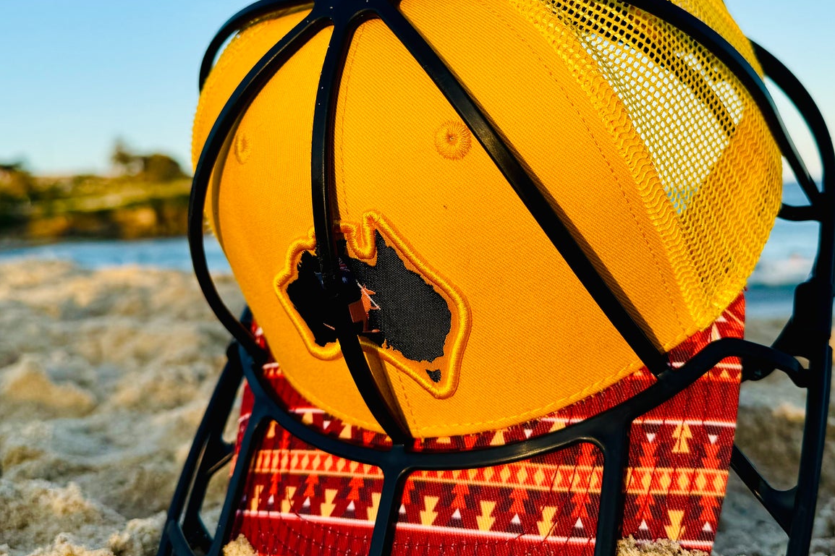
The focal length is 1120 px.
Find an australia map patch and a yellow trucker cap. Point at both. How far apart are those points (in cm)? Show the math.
Australia map patch: at (379, 303), depth ≈ 38.1 cm
Yellow trucker cap: at (452, 201), depth ≈ 36.2 cm
Gap across the image ≈ 4.3 cm
Depth gap = 38.1 − 36.2 = 1.9 cm
Total distance = √(gap across the image² + depth gap²) = √(4.3² + 1.9²) = 4.7 cm
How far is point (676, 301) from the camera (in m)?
0.371
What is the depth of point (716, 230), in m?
0.378
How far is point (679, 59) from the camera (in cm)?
36.7
